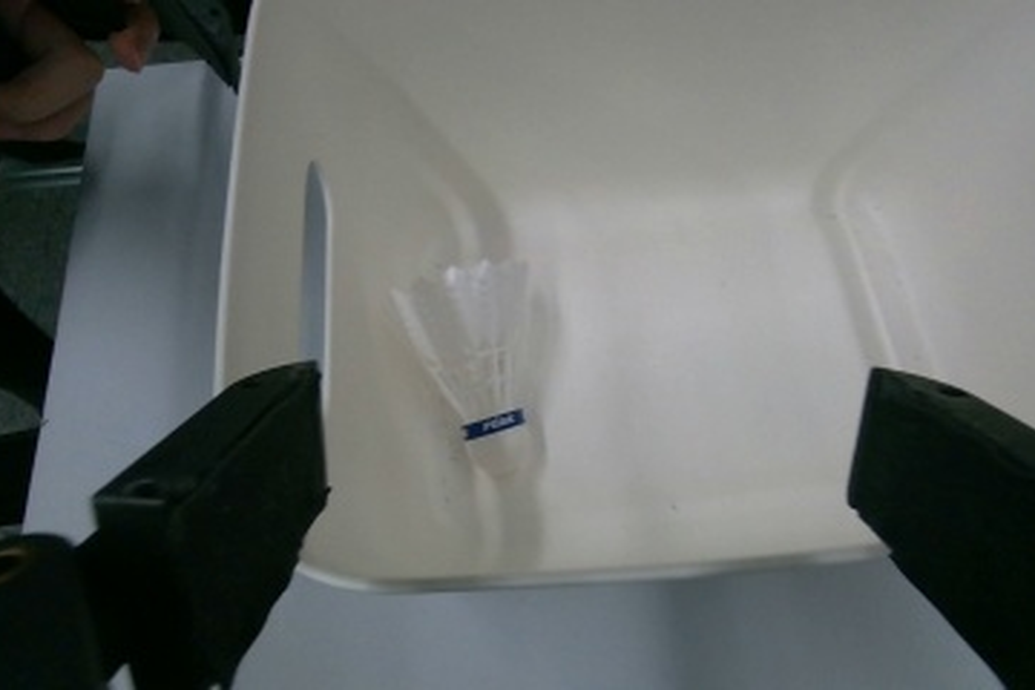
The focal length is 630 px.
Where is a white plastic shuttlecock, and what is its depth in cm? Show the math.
Pixel: (461, 309)
Edges: (459, 270), (470, 456)
Size in the image = √((470 − 459)² + (456 − 270)²) = 186 px
True size ≈ 7.7 cm
Distance = focal length × true size / size in the image = 630 × 7.7 / 186 = 26.1 cm
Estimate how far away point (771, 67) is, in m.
0.25
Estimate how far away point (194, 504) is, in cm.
6.1
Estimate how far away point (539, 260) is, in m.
0.30
